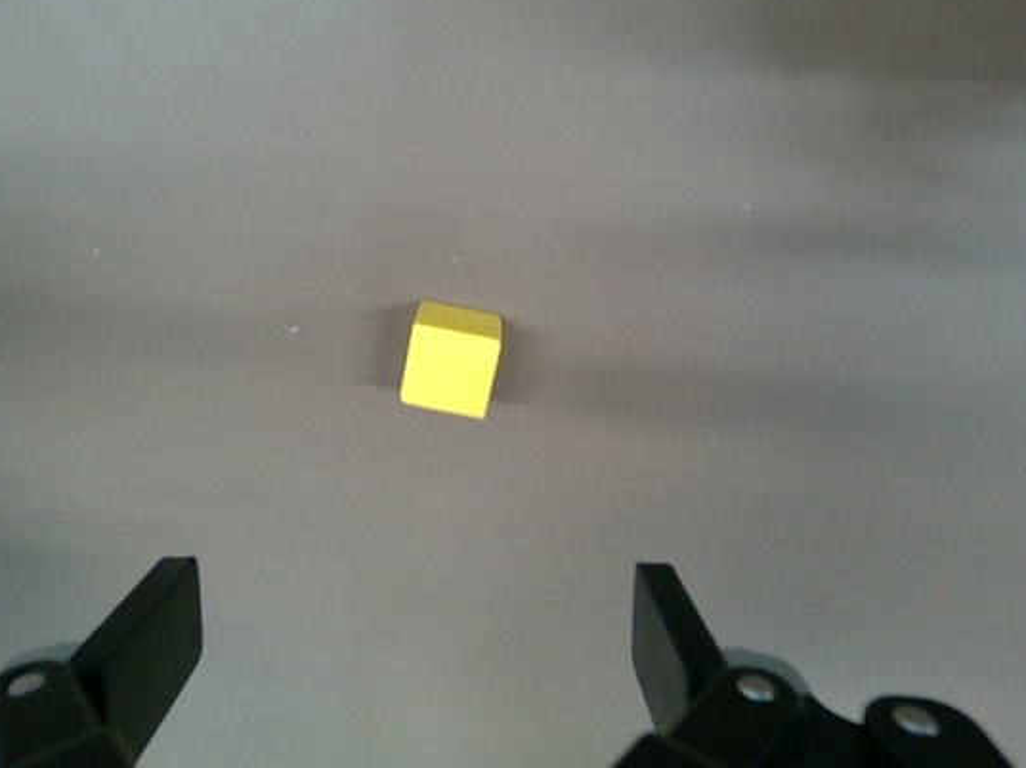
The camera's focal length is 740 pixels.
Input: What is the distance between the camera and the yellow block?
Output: 41.9 centimeters.
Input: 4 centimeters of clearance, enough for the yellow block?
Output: no
